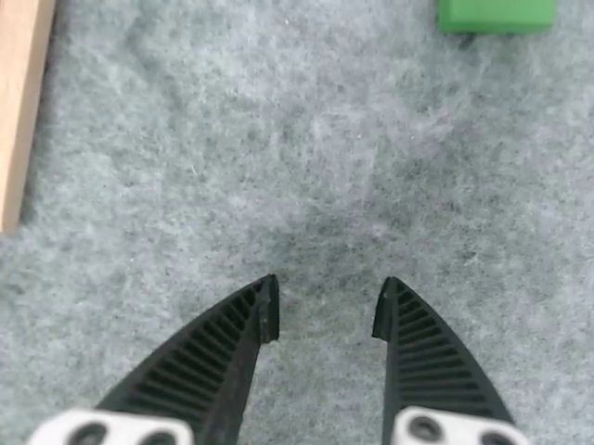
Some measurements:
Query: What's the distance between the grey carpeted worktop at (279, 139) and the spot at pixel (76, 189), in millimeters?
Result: 67
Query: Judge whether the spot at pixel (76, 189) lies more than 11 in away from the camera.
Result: nope
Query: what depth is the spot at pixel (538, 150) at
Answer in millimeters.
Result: 149
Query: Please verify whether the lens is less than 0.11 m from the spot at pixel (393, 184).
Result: nope
